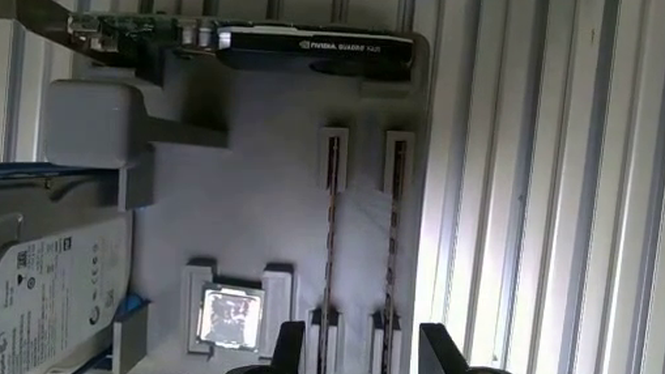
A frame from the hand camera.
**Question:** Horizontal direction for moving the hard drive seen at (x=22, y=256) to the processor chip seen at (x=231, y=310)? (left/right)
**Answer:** Right.

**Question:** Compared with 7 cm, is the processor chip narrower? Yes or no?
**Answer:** Yes.

